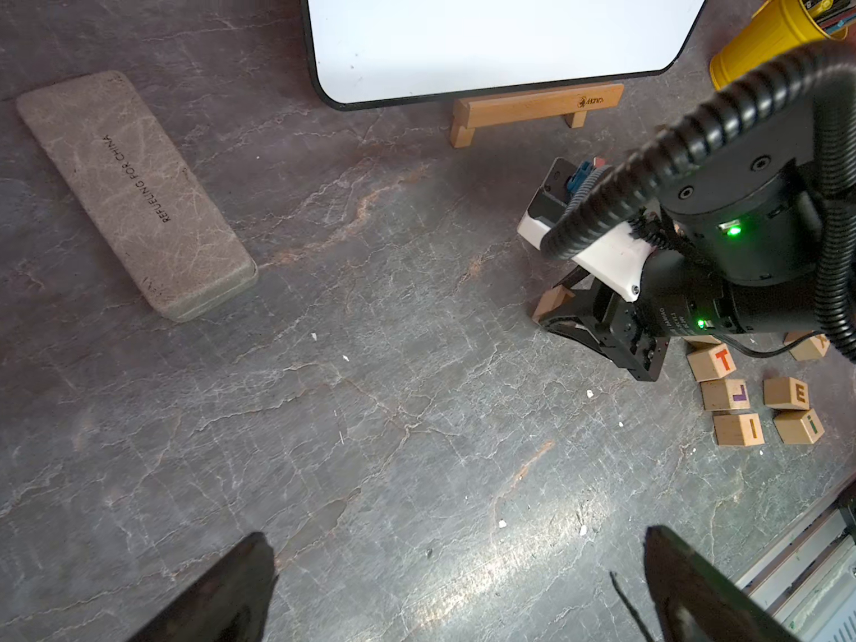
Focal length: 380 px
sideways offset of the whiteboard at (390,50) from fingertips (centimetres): left 5
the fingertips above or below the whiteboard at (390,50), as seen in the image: below
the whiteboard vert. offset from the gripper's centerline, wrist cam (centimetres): up 14
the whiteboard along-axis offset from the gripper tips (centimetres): 28
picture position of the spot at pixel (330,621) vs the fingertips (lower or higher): lower
